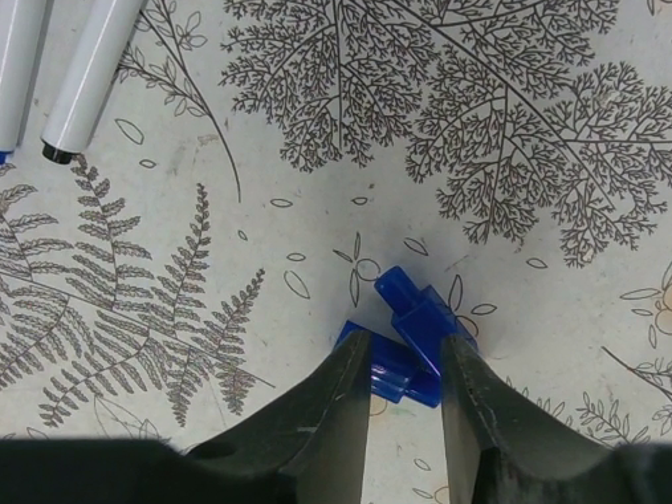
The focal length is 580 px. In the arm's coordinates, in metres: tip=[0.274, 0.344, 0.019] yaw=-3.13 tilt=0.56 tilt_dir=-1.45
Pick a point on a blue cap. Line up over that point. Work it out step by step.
Blue cap: pixel (424, 321)
Where the gripper would land: (407, 336)
Error right in the picture ≈ 0.004 m
Error up in the picture ≈ 0.004 m
Picture right, in the arm's axes = (cos(yaw), sin(yaw)) = (cos(-3.13), sin(-3.13)) = (-1.000, -0.012)
Picture up, in the arm's axes = (-sin(yaw), cos(yaw)) = (0.012, -1.000)
Move = error right · picture right + error up · picture up = 0.004 · (-1.000, -0.012) + 0.004 · (0.012, -1.000) = (-0.004, -0.004) m
Goal = tip + move = (0.274, 0.344) + (-0.004, -0.004) = (0.270, 0.340) m
Length of the move = √((-0.004)² + (-0.004)²) = 0.006 m
Lined up to begin with (within 0.02 m)? 0.006 < 0.02, so yes
